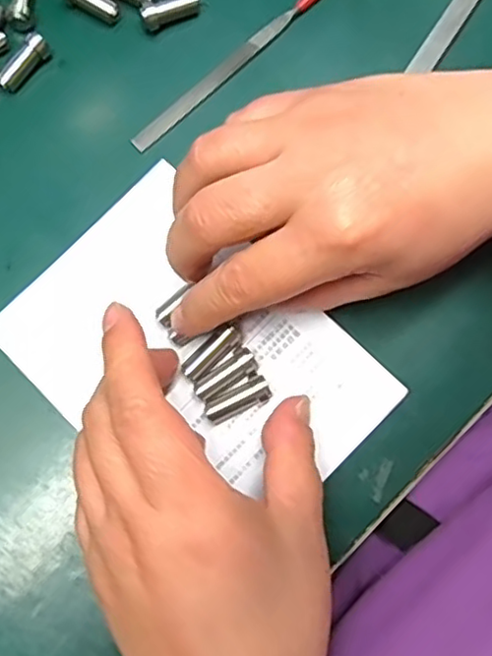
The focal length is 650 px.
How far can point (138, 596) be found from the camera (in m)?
0.201

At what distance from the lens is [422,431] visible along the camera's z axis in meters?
0.263

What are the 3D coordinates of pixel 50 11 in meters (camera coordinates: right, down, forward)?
(-0.090, -0.145, 0.295)

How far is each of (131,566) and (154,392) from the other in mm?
53

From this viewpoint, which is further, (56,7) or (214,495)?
(56,7)

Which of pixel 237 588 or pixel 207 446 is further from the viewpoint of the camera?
pixel 207 446

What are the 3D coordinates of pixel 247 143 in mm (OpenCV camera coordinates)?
(0, -60, 211)

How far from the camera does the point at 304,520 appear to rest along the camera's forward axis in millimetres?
222

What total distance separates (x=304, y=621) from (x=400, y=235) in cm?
12.4

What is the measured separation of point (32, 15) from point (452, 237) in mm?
214

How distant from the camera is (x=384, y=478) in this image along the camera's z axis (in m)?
0.260

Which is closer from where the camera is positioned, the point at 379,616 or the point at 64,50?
the point at 379,616

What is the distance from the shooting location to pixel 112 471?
20.6 centimetres

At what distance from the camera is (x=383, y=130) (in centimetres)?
20.6

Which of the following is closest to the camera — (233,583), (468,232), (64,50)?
(233,583)

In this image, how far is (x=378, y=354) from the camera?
268 mm

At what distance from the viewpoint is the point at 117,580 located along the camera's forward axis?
20.5 centimetres

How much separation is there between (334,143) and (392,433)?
12.1cm

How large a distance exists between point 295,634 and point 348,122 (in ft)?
0.526

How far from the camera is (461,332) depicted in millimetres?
270

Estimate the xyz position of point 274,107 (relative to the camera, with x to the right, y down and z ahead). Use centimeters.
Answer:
(1.0, -7.6, 22.4)

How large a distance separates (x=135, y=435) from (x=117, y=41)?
0.194 metres

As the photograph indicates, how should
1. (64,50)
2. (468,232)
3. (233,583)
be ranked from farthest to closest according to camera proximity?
(64,50), (468,232), (233,583)
